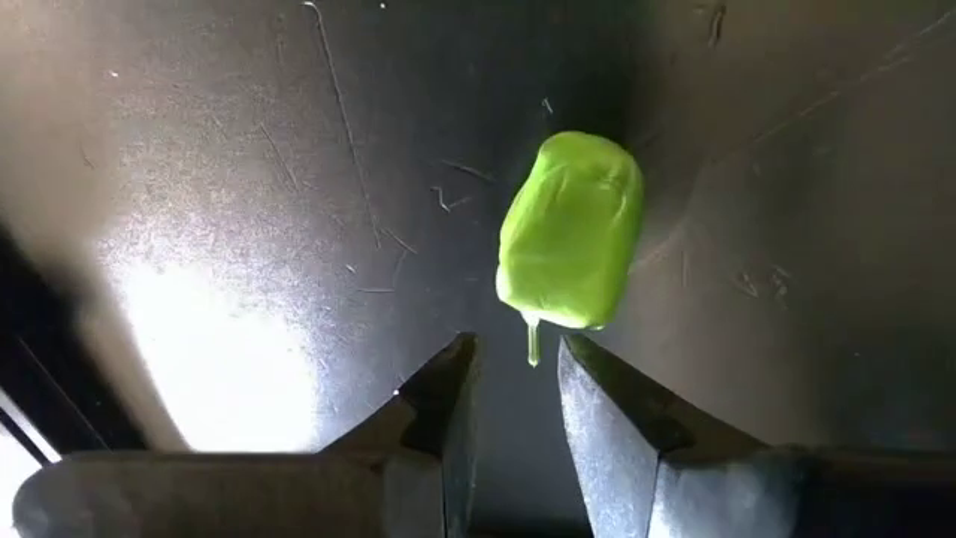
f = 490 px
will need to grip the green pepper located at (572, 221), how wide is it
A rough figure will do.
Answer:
3 cm
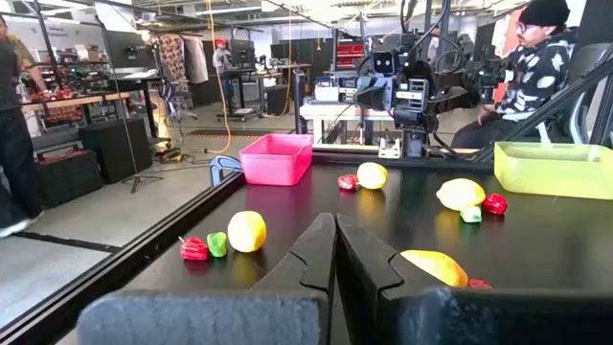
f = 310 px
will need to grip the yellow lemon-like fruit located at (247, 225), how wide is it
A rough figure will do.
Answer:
5 cm
